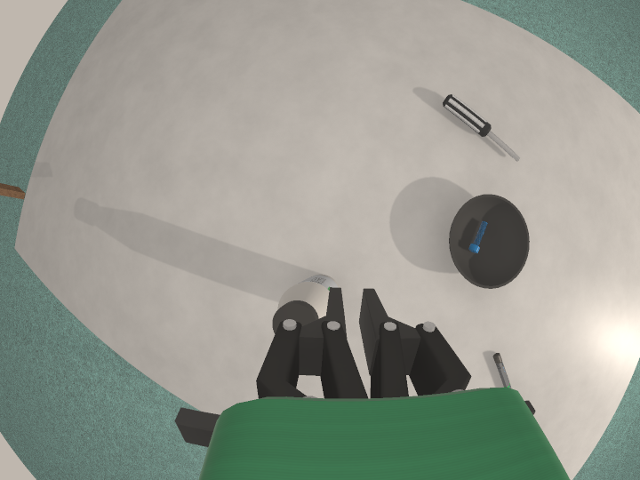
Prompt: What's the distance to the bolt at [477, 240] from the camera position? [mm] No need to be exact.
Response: About 304 millimetres.

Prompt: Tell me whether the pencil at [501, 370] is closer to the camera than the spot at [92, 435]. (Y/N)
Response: Y.

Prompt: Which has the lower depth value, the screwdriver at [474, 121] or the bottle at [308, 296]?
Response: The bottle.

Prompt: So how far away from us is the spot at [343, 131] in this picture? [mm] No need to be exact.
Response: About 343 millimetres.

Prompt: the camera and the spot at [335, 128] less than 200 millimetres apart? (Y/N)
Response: N.

